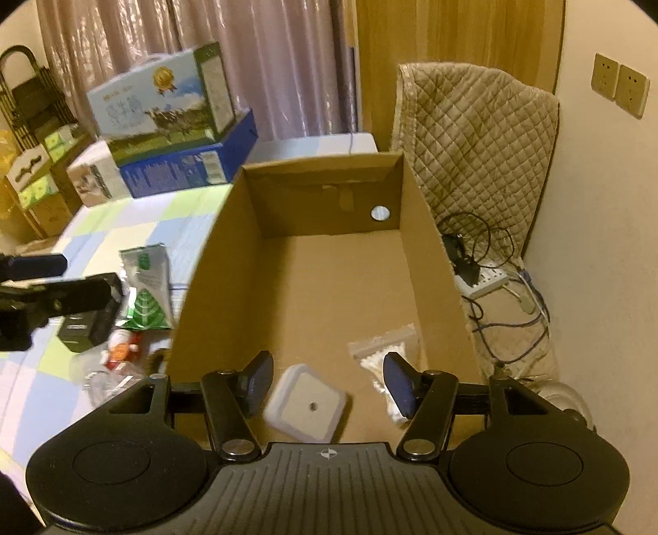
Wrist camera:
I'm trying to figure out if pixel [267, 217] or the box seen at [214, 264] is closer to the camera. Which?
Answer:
The box seen at [214, 264]
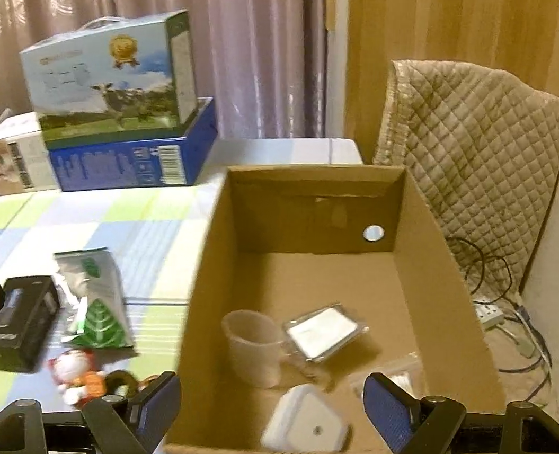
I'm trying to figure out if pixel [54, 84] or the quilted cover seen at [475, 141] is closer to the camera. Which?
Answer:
Pixel [54, 84]
